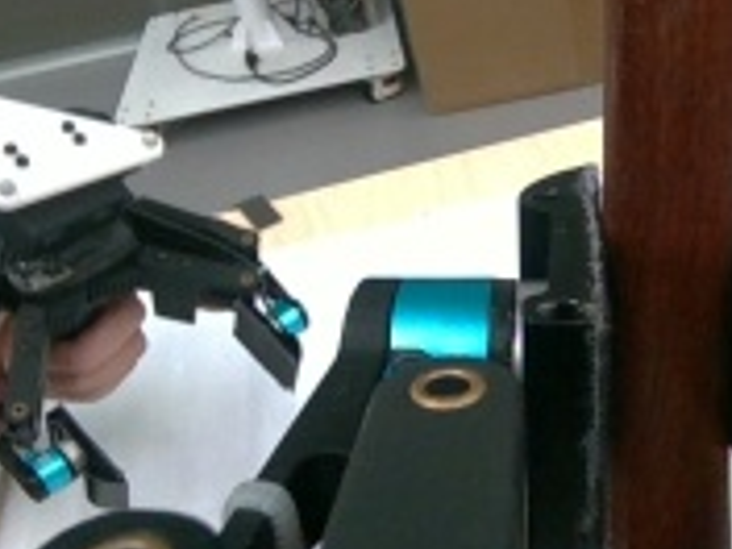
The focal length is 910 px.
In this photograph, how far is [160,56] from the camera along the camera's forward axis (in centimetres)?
239.2

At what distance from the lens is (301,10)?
2.379m

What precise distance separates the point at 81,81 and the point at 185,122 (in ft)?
1.615

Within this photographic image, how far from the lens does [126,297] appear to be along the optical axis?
1.407 ft

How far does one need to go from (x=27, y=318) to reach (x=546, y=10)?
1.706 m

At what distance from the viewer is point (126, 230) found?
0.403 meters

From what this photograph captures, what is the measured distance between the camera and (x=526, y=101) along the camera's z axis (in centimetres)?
200.0

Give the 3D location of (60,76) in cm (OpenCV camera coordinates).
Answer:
(-81.1, -54.6, 266.2)

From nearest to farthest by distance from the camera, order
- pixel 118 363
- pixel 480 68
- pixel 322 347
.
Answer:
1. pixel 118 363
2. pixel 322 347
3. pixel 480 68

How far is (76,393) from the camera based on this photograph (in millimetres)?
437

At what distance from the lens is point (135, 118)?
2136 mm

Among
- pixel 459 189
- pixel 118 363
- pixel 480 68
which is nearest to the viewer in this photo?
pixel 118 363

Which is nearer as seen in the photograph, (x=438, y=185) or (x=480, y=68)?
(x=438, y=185)

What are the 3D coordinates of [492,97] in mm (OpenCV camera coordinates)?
(287, -400, 2018)

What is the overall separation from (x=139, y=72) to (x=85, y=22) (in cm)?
44.7

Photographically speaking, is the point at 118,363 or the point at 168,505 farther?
the point at 168,505

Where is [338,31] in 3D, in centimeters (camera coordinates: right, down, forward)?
(-6.1, -60.3, 226.6)

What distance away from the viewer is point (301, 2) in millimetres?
2406

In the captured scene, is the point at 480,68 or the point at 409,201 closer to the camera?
the point at 409,201

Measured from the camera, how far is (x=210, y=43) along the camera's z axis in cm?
238.9

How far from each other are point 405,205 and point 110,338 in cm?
28.8

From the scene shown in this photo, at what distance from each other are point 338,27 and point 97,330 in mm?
1942

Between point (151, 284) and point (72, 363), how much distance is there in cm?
5.0
